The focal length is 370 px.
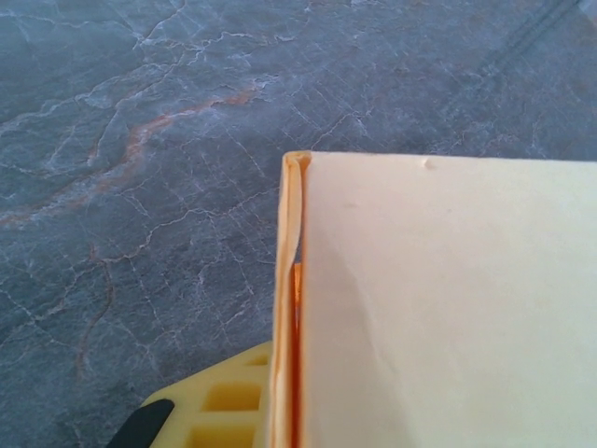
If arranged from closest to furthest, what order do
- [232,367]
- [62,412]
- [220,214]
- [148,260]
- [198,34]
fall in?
1. [232,367]
2. [62,412]
3. [148,260]
4. [220,214]
5. [198,34]

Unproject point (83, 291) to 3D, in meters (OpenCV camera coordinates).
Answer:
(-0.071, 0.023, 0.123)

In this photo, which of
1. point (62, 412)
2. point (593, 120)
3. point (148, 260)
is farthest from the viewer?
point (593, 120)

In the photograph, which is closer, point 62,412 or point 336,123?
point 62,412

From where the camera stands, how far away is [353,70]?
0.789ft

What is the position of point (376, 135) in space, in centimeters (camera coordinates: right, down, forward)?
(4.9, -5.3, 22.0)

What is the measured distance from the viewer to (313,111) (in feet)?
0.681

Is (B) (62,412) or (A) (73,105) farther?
(A) (73,105)

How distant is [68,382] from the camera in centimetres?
11.0

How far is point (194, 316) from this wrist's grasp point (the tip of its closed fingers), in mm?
55

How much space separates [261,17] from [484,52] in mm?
227

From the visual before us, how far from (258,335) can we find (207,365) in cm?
2.2

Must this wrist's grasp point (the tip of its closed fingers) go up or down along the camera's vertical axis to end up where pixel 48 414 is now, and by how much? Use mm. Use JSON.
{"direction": "down", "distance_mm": 20}

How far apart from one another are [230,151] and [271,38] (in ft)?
0.310

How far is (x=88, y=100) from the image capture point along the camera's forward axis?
155mm

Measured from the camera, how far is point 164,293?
0.133m

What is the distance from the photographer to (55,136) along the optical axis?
14.3cm

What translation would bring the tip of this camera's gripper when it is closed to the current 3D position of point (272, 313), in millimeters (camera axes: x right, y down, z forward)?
(-10, 0, 52)

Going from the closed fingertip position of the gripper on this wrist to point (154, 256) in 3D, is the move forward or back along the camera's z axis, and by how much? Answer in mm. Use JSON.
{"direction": "forward", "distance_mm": 44}

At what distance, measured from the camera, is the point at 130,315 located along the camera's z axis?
125 millimetres

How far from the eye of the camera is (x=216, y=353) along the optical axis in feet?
0.429

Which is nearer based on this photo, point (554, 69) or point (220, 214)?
point (220, 214)

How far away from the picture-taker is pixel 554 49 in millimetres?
413

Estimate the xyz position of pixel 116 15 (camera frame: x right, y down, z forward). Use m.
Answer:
(-0.089, -0.105, 0.182)

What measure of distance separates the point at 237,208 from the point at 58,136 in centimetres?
7.5

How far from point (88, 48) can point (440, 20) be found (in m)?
0.299

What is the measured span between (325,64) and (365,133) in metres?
0.054
